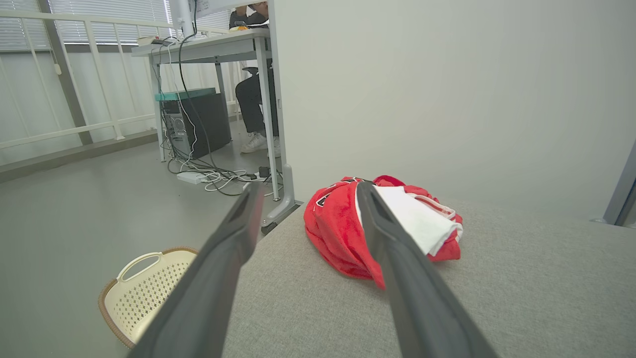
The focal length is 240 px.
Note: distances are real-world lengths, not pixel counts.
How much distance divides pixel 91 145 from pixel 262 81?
6.810 feet

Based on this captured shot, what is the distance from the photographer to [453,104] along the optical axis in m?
0.655

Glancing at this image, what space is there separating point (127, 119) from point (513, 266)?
2880mm

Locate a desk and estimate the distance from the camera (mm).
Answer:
(218, 42), 1109 mm

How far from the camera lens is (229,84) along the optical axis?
2.750 meters

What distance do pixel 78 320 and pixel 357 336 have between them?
0.989 m

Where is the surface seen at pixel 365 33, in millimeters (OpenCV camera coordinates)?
(136, -404, 700)

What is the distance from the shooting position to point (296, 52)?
2.710ft

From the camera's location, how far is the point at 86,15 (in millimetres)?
1789

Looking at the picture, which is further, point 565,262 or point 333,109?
point 333,109

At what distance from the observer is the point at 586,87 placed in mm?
512

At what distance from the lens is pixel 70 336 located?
675 mm

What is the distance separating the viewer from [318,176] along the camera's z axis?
0.968 meters

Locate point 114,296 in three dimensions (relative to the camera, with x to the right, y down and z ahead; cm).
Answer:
(-51.2, 31.1, 58.8)

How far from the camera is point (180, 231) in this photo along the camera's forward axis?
1093mm

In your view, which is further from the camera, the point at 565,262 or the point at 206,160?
the point at 206,160

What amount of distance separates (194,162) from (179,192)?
440mm

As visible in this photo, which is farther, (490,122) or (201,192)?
(201,192)
